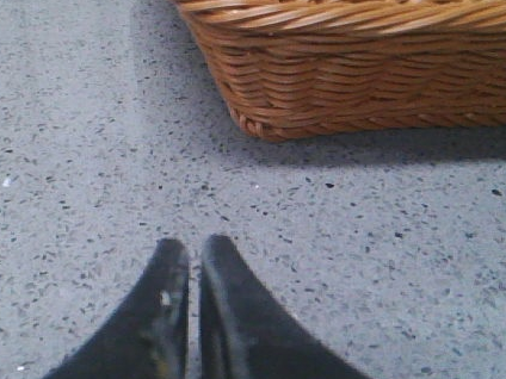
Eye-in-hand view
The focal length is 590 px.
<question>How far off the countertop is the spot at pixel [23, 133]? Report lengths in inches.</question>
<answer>around 0.0 in</answer>
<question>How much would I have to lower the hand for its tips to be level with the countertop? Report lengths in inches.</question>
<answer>around 1.5 in</answer>
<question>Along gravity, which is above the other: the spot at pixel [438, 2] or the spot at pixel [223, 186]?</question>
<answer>the spot at pixel [438, 2]</answer>
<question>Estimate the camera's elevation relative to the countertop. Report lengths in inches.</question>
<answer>around 5.2 in</answer>
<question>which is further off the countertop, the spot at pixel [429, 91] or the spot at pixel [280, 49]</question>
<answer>the spot at pixel [280, 49]</answer>
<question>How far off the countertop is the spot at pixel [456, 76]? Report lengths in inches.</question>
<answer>around 1.3 in</answer>
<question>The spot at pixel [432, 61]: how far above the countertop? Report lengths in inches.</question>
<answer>around 1.6 in</answer>
